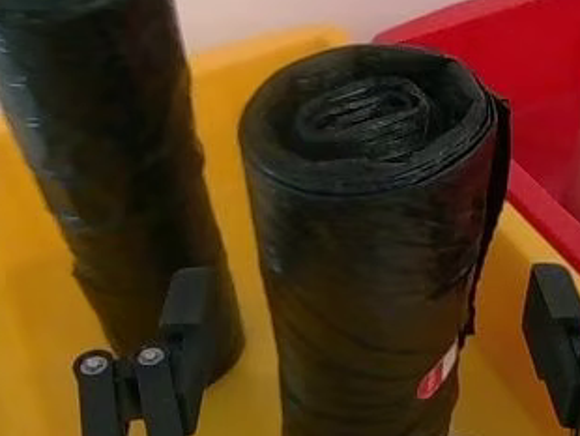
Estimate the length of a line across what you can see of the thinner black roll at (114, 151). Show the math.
Real span ≈ 4.6 cm
Endpoints: (38, 186), (194, 117)
Apparent span = √((194 - 38)² + (186 - 117)²) = 171 px
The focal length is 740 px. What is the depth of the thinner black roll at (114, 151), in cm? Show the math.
Depth = focal length × real span / apparent span = 740 × 4.6 / 171 = 19.9 cm
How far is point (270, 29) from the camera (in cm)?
37.4
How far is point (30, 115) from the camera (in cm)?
18.0
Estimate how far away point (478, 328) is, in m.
0.282
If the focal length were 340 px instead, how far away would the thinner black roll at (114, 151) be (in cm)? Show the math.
Depth = focal length × real span / apparent span = 340 × 4.6 / 171 = 9.1 cm
